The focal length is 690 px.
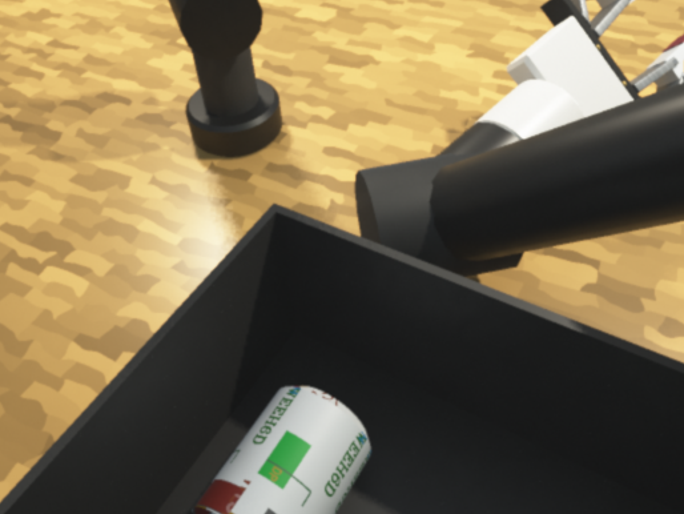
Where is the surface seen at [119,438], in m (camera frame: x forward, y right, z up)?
(0.343, -0.112, -0.091)

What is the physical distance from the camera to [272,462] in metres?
0.354

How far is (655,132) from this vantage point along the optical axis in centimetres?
31.8

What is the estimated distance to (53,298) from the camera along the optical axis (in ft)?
1.710

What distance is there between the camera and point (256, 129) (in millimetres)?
606

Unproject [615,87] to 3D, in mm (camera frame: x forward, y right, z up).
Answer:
(515, 202, 126)

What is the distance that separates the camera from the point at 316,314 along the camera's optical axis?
1.504 ft

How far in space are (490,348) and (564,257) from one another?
17.4 centimetres

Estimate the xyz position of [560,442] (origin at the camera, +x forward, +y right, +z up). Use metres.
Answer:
(0.409, 0.126, -0.107)

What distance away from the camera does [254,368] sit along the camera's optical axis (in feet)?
1.482

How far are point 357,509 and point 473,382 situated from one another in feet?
0.326

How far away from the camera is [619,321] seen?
1.589 ft

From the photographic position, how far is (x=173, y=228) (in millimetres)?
566

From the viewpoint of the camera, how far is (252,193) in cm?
59.0

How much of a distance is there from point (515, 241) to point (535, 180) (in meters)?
0.044

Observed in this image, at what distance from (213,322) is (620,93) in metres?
0.346

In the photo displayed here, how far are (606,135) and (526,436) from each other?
0.615 ft

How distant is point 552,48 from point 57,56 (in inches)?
21.53
